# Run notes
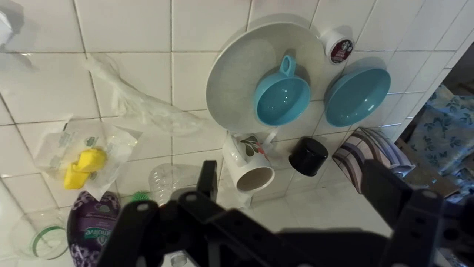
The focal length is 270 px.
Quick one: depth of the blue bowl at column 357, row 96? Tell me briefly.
22.8 inches or so.
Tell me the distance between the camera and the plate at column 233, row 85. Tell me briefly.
Somewhere near 18.6 inches.
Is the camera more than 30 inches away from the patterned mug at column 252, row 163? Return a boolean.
False
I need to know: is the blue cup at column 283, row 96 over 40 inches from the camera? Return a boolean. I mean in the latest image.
False
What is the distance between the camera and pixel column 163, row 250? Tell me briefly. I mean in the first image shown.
Maybe 4.5 inches.
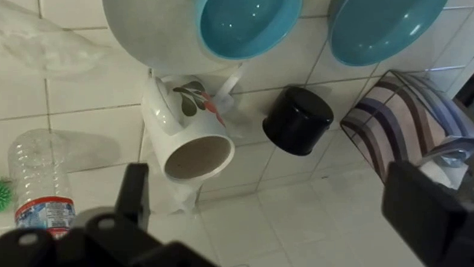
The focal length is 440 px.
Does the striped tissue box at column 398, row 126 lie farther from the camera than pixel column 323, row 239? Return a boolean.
False
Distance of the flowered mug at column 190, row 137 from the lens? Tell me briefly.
Somewhere near 17.1 inches.
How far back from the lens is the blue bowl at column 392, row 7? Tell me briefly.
Depth: 20.9 inches.
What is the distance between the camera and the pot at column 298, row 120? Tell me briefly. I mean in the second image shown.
Around 21.9 inches.
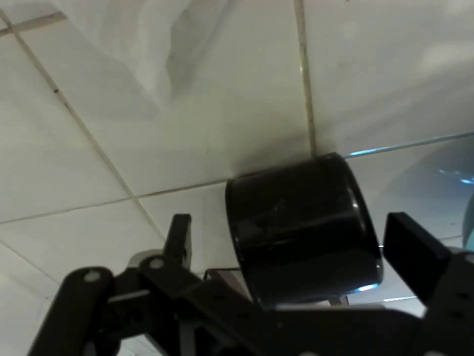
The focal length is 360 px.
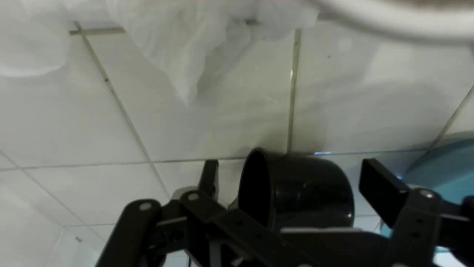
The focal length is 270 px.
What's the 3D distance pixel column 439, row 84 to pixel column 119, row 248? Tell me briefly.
Just about 7.5 inches.
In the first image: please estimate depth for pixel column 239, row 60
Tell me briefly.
About 17.4 inches.
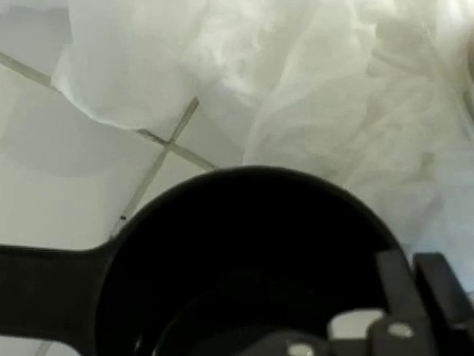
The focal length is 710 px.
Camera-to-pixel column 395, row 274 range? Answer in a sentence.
I'd estimate 6.0 inches.
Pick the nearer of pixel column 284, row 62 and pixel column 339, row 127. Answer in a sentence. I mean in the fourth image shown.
The closer one is pixel column 284, row 62.
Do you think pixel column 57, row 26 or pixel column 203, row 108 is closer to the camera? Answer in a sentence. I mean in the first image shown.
Pixel column 57, row 26 is nearer.
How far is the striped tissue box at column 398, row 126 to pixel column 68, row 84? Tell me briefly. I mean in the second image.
Approximately 17.5 inches.
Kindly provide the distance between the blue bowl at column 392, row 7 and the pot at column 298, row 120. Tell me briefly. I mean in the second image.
roughly 6.6 inches
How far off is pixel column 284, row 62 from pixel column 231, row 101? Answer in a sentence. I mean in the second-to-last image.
My estimate is 1.7 inches.
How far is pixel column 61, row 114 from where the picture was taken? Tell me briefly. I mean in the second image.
Around 18.7 inches.
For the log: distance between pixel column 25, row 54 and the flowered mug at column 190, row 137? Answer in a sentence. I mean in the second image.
They're about 7.0 inches apart.
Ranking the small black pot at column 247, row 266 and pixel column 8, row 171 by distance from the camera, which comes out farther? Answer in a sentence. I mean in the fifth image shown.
Pixel column 8, row 171 is the farther one.
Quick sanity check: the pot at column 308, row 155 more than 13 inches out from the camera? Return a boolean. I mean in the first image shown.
True
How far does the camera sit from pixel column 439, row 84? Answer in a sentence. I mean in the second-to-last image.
Pixel column 439, row 84 sits about 6.5 inches away.
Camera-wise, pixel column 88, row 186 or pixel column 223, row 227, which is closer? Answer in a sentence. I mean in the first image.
Pretty sure it's pixel column 223, row 227.
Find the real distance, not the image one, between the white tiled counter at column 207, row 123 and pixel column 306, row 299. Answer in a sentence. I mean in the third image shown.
It comes to 3.8 inches.
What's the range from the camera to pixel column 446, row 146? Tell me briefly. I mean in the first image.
Roughly 62.1 inches from the viewpoint.
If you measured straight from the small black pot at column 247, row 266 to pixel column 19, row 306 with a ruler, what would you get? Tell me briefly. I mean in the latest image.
Close to 2.7 inches.
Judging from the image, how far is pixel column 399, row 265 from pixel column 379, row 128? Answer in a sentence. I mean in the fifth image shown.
It comes to 3.2 inches.
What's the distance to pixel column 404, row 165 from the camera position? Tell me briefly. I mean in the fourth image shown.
Depth: 8.9 inches.
